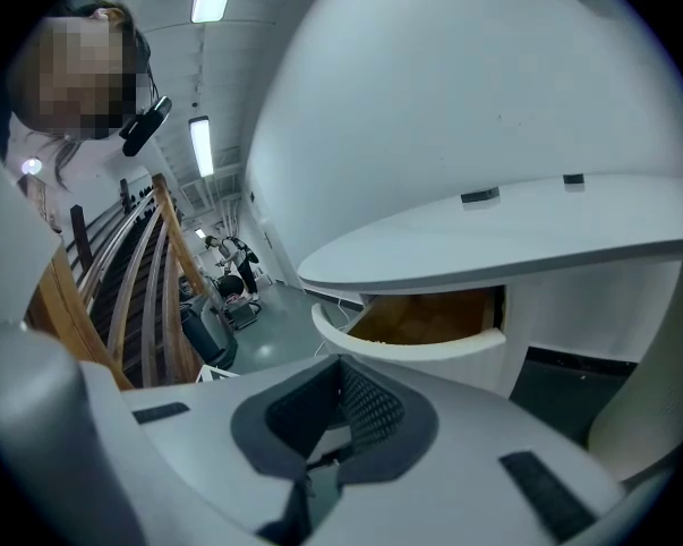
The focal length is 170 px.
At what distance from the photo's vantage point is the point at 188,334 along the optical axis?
114.4 cm

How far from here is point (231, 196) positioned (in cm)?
326.4

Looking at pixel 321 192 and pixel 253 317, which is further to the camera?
pixel 253 317

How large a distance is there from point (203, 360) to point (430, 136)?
201.3cm

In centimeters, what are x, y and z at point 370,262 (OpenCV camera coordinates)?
(3.2, -1.2, 18.1)

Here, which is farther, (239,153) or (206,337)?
(239,153)

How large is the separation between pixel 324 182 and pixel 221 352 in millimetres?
1745

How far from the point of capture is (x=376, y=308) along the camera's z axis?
34.7 cm

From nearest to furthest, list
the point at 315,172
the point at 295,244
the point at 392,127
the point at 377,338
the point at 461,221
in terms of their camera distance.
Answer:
the point at 461,221 < the point at 377,338 < the point at 392,127 < the point at 315,172 < the point at 295,244

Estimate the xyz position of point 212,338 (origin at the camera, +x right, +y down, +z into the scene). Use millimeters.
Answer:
(-1186, 603, 1301)

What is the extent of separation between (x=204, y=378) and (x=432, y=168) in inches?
32.38

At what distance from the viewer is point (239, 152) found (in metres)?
2.26

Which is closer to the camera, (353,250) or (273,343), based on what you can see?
(353,250)

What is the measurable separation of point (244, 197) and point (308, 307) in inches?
110.05

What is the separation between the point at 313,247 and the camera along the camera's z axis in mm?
1716

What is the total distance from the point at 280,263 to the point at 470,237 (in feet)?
10.44

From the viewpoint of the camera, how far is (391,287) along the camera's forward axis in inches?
4.89

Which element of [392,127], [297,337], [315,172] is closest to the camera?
[392,127]

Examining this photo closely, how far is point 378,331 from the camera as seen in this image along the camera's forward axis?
348 millimetres

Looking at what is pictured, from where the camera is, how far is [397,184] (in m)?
0.72

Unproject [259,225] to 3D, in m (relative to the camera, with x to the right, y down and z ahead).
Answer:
(-1.567, -0.901, 3.034)

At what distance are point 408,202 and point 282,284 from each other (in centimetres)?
338.3

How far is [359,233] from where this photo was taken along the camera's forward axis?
447 millimetres
